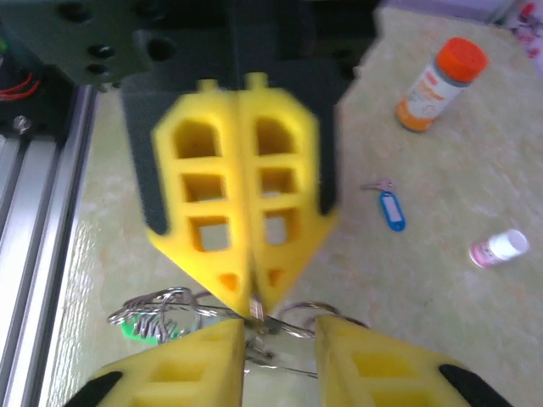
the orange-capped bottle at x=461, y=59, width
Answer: about 48mm
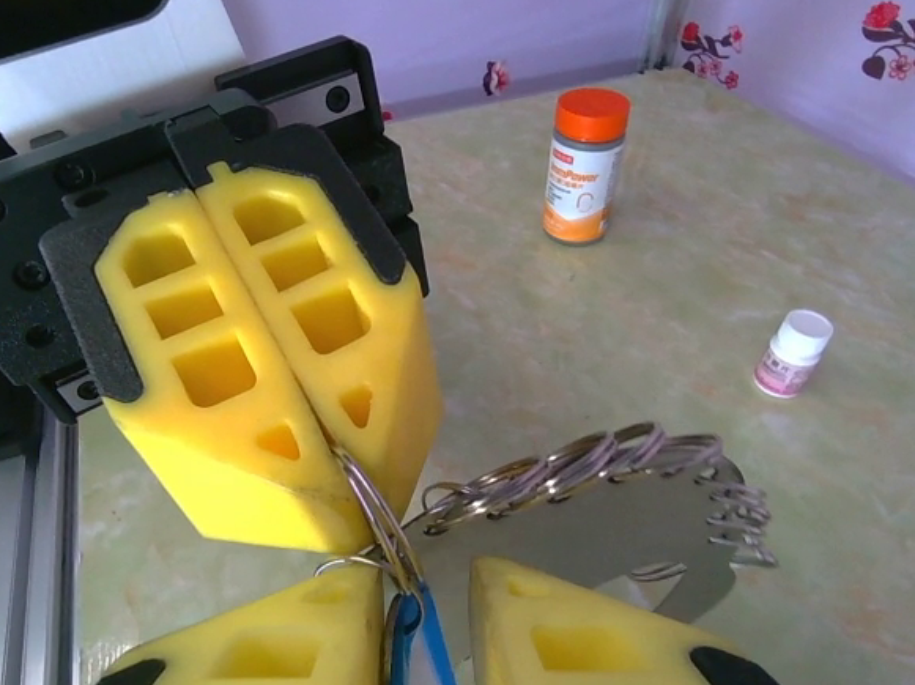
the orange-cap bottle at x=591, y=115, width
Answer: about 50mm
